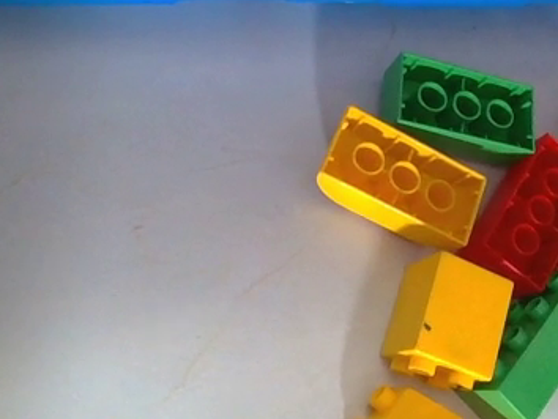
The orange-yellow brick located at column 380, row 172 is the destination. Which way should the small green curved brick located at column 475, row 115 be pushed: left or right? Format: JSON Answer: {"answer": "left"}
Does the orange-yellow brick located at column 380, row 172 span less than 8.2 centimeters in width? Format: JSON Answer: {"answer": true}
